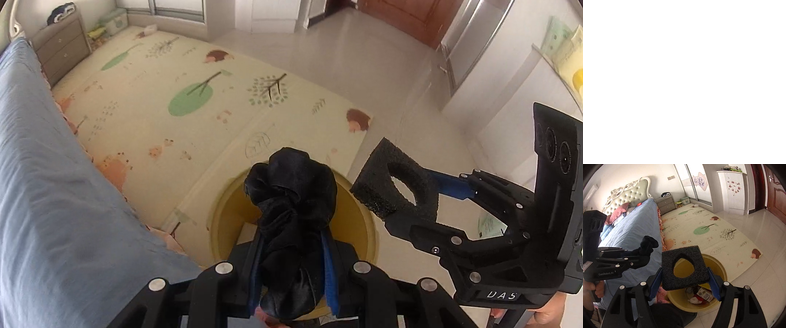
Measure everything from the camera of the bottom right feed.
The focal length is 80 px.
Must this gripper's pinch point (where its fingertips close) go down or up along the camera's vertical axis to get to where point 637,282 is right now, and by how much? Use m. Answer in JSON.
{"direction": "down", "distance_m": 0.060}

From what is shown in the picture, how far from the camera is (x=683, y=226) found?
3.585 ft

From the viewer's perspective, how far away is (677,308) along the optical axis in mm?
249

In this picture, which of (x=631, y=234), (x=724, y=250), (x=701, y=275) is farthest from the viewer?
(x=724, y=250)

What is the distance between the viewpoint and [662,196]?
1538 millimetres

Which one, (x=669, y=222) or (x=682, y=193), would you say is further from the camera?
(x=682, y=193)

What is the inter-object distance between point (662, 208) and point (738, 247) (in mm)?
1749

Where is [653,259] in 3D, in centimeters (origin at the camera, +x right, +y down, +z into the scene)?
(-15.3, 5.1, 36.6)

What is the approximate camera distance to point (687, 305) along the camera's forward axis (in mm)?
325

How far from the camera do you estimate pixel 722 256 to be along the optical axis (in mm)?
627

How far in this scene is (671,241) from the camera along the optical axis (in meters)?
0.950

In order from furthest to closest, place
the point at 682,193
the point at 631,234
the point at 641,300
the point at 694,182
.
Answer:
the point at 682,193 → the point at 694,182 → the point at 631,234 → the point at 641,300

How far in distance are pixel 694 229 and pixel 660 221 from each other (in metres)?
0.590

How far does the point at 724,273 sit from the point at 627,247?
0.405m

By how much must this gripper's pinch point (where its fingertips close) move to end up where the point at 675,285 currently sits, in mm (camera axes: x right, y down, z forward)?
(-12, 12, -34)

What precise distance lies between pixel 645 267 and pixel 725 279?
13.11 inches

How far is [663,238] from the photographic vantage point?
0.906 m

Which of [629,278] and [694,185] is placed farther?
[694,185]

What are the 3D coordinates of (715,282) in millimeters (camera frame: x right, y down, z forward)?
(35, 39, 77)

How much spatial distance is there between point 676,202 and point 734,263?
2081 millimetres

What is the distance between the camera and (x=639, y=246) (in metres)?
0.309

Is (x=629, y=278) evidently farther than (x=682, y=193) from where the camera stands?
No

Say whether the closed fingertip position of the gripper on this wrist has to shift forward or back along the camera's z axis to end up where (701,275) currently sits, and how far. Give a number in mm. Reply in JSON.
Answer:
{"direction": "back", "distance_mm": 28}

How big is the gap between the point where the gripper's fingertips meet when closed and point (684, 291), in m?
0.464

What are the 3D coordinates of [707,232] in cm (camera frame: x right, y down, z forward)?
(28.0, -18.9, 87.2)

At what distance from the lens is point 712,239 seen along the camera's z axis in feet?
2.582

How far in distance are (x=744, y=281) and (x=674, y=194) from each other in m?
2.358
